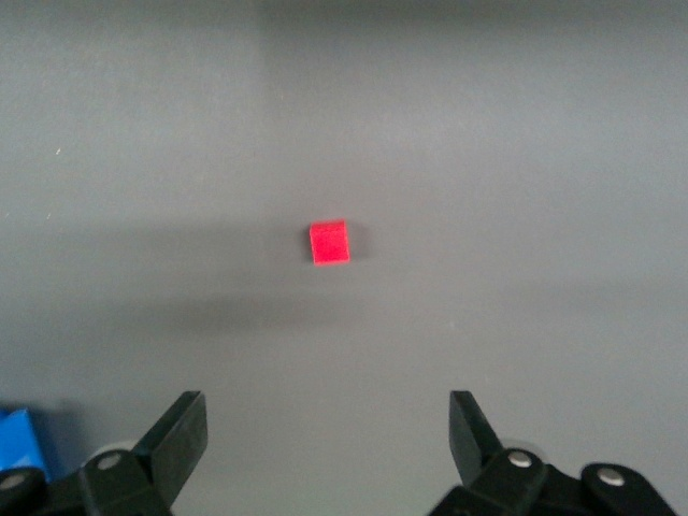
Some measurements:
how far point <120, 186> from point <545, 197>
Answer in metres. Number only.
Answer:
0.444
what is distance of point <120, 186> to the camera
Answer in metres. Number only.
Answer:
0.425
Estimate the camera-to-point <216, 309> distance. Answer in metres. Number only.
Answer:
0.468
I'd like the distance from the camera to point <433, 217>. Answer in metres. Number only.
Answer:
0.443
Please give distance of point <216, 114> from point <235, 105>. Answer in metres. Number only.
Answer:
0.021
